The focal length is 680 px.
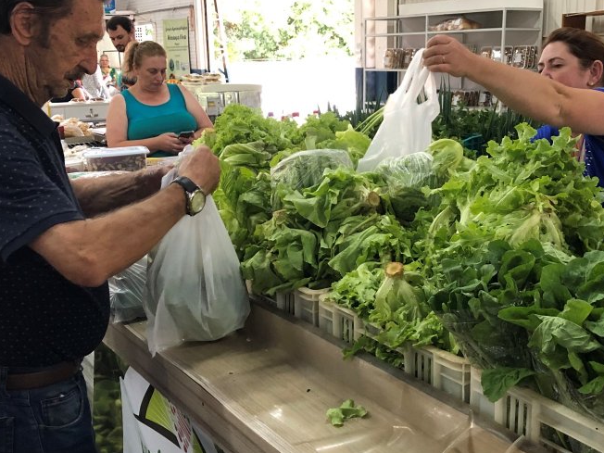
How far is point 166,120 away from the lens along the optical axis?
472cm

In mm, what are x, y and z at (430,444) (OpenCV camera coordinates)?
(286, 485, 1488)

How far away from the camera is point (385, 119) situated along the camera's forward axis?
2404mm

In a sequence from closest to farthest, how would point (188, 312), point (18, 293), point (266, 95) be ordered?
1. point (18, 293)
2. point (188, 312)
3. point (266, 95)

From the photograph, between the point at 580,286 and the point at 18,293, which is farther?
the point at 18,293

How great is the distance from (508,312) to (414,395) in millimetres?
442

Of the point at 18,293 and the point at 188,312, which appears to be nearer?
the point at 18,293

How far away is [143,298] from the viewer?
2229 mm

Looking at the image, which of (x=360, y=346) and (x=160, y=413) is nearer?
(x=360, y=346)

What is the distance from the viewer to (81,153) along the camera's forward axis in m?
4.41

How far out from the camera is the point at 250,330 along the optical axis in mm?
2154

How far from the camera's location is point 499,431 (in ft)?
4.43

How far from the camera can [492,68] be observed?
84.1 inches

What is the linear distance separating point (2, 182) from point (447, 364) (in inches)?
39.2

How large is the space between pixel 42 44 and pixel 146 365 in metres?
1.03

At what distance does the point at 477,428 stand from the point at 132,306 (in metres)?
1.29

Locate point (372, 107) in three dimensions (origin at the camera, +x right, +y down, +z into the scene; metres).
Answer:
(0.43, -0.71, 4.09)

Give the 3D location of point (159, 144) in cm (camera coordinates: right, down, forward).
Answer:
(-91, -53, 441)

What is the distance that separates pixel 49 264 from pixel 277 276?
2.28 ft

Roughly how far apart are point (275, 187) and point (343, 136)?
58 cm

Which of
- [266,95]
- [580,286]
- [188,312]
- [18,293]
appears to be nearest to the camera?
[580,286]

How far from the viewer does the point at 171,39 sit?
8454mm

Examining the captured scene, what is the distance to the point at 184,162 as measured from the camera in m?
1.74
